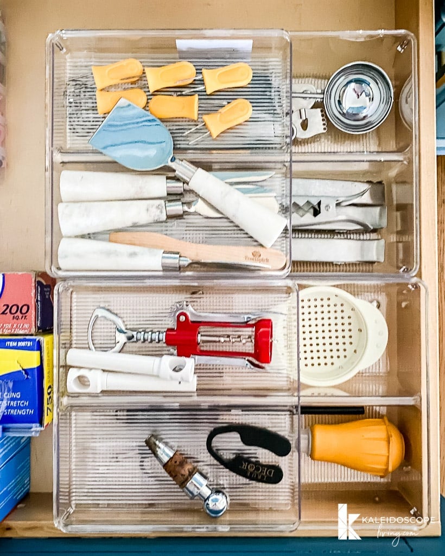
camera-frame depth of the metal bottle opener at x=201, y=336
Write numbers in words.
seventy centimetres
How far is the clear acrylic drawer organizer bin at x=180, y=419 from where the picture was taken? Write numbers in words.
seventy centimetres
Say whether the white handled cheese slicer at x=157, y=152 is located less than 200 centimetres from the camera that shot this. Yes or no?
yes
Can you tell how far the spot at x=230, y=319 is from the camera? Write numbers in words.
seventy centimetres
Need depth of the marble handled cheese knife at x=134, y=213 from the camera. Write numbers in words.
sixty-nine centimetres
